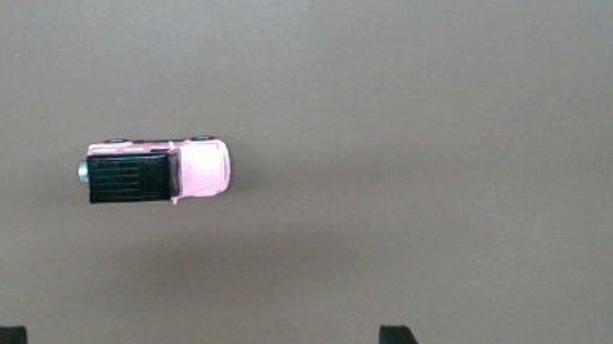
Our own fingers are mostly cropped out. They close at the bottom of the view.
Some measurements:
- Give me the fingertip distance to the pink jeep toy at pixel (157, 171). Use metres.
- The Euclidean distance from the gripper fingertips to the pink jeep toy at pixel (157, 171) is 0.35 metres.
